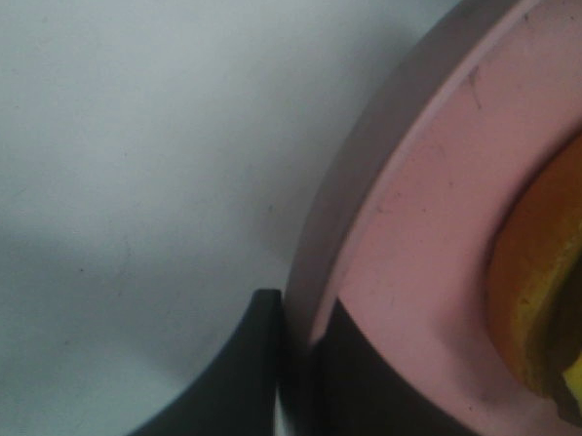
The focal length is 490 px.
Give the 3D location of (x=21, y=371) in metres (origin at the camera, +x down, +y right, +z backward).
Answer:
(0.059, -0.103, -0.191)

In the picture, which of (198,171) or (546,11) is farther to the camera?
(198,171)

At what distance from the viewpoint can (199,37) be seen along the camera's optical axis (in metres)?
0.18

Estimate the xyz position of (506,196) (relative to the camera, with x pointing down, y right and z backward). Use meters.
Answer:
(-0.006, 0.057, -0.130)

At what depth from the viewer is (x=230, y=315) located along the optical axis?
23.5 cm

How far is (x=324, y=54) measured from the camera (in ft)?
0.68

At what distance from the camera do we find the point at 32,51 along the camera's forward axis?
0.502ft

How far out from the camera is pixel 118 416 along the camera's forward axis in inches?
8.77

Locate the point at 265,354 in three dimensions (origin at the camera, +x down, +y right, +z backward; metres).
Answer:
(0.024, -0.004, -0.087)

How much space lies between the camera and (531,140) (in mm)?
123

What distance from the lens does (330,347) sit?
0.292 ft

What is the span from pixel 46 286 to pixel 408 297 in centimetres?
13.4

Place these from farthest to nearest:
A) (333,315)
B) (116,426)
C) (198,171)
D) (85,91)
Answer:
(116,426) > (198,171) > (85,91) > (333,315)

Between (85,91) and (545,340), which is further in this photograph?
(85,91)

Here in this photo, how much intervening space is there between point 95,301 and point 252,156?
86 mm

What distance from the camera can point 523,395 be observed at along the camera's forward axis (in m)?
0.15

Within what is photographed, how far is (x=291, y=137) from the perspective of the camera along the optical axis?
0.21 metres

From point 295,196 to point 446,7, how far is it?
0.386ft

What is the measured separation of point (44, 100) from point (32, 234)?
48mm

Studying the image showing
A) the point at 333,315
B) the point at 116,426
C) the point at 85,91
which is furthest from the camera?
the point at 116,426

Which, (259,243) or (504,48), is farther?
(259,243)

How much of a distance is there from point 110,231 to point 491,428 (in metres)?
0.15

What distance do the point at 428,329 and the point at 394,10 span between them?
0.495ft
